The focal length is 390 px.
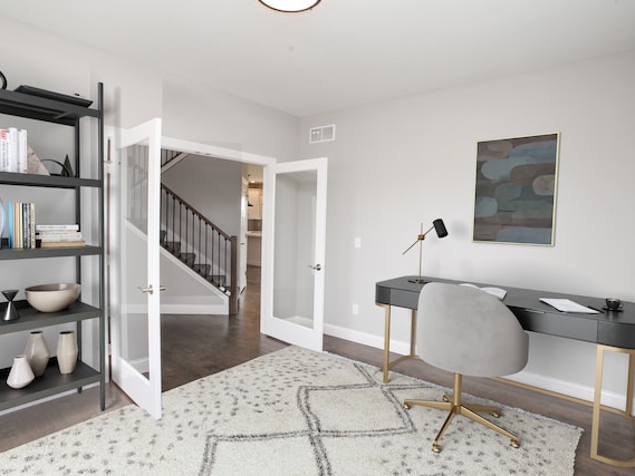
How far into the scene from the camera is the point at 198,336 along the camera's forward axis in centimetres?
451

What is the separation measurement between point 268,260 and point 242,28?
2509 mm

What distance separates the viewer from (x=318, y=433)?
2467mm

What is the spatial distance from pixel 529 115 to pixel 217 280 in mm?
4675

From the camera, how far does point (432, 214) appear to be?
379 centimetres

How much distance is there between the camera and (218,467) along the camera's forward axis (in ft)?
6.92

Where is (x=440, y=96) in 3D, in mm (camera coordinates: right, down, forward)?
(1170, -1350, 3716)

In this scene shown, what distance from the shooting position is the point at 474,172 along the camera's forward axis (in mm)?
3514

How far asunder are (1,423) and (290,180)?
3.13m

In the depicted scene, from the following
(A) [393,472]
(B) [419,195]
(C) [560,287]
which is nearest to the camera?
(A) [393,472]

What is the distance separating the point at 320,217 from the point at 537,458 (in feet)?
8.29

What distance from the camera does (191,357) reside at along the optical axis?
3792 millimetres

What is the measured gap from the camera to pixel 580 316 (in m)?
2.35

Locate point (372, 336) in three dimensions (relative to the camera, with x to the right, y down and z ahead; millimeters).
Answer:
(597, 1072, 4259)

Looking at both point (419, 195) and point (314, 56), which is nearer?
point (314, 56)

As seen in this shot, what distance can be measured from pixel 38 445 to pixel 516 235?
3.67 m

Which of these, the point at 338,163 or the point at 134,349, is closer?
the point at 134,349

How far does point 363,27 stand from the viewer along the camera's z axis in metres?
2.55

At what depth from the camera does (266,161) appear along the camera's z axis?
14.2ft

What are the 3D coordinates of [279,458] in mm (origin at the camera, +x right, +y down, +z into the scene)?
(-214, 1244, 2198)

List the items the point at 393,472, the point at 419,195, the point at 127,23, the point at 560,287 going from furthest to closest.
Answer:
the point at 419,195 > the point at 560,287 > the point at 127,23 > the point at 393,472

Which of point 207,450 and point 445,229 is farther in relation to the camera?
point 445,229

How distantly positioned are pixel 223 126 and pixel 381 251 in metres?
2.06
